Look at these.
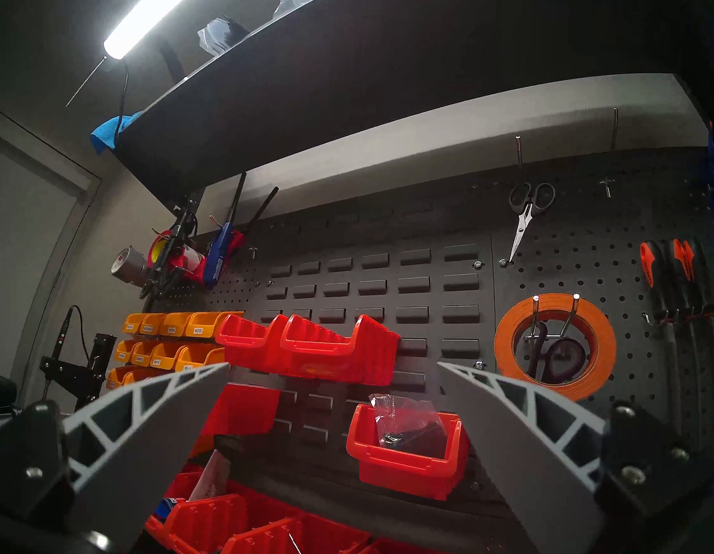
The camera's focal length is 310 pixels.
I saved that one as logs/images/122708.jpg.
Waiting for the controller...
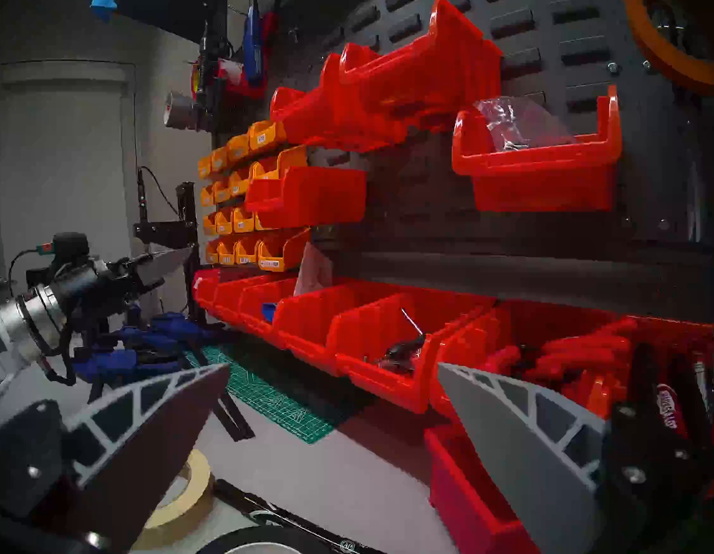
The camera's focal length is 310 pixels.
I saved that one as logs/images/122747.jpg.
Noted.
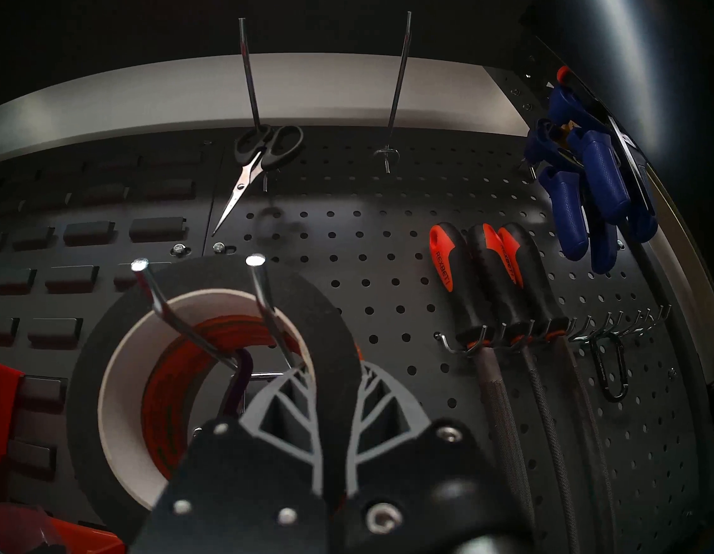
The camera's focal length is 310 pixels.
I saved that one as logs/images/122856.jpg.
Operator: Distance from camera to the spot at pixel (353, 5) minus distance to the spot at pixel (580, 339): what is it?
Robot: ~0.152 meters.
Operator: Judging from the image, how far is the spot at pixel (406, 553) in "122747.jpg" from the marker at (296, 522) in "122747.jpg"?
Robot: ~0.087 meters.
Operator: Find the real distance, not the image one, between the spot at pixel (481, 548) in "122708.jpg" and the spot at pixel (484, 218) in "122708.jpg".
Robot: ~0.465 meters.
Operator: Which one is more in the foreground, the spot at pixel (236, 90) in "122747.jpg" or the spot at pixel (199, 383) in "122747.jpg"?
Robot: The spot at pixel (199, 383) in "122747.jpg".
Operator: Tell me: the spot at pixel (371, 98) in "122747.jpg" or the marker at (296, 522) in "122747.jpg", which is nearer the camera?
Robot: The marker at (296, 522) in "122747.jpg".
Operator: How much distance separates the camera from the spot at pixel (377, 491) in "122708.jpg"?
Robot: ~0.400 meters.
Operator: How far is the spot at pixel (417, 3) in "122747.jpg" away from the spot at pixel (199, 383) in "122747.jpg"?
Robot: ~0.511 meters.
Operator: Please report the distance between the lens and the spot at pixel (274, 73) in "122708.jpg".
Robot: ~0.574 meters.
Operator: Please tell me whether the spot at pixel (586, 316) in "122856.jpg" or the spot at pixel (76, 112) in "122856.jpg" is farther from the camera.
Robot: The spot at pixel (76, 112) in "122856.jpg".
